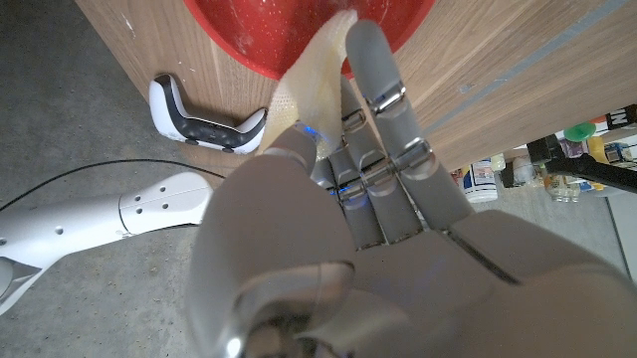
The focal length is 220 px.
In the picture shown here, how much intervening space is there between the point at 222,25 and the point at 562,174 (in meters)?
0.897

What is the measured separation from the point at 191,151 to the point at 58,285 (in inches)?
22.79

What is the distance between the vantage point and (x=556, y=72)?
28.2 centimetres

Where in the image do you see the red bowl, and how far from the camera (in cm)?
(260, 35), 18.5 cm

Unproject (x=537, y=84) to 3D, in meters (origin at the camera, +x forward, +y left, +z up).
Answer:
(0.303, -0.300, 0.134)

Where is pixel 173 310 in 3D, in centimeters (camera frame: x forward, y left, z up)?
(69.7, 46.1, -35.1)

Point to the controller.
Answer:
(207, 122)

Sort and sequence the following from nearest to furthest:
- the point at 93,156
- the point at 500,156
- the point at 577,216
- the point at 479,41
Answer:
the point at 479,41 < the point at 93,156 < the point at 500,156 < the point at 577,216

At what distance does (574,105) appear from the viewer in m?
0.352

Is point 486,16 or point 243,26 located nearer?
point 243,26

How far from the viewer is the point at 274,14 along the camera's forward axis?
17.9 centimetres

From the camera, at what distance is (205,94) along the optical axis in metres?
0.312

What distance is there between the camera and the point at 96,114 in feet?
2.425

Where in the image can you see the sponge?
[304, 72]

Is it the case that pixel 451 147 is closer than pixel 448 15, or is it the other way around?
pixel 448 15

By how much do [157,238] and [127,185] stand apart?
7.65 inches

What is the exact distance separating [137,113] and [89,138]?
15.8 cm

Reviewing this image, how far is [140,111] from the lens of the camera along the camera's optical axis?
0.781 meters

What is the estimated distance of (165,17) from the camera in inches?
8.12

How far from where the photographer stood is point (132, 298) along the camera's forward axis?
0.672 meters
